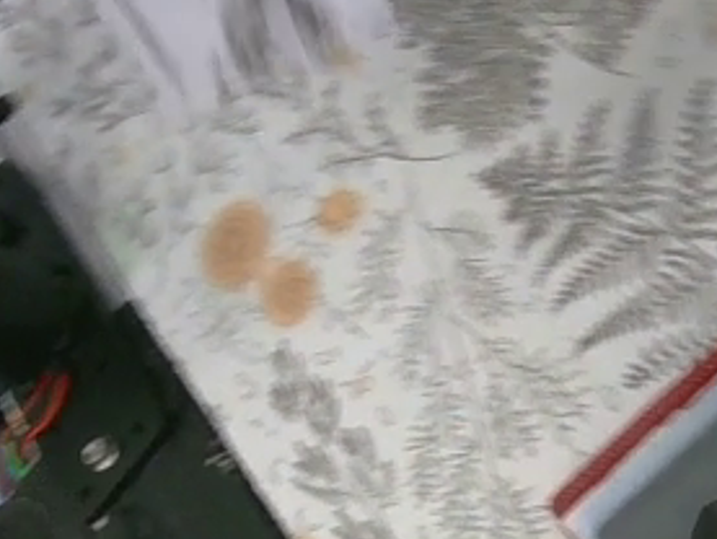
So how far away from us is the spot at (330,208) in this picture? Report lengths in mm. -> Roughly 460 millimetres
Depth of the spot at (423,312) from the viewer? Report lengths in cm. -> Roughly 41.9 centimetres
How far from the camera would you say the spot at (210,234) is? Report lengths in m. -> Roughly 0.497 metres
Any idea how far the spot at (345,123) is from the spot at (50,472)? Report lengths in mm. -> Roughly 210 millimetres
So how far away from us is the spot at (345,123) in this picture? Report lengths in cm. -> Roughly 46.7 centimetres
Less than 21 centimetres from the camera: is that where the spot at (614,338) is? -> No
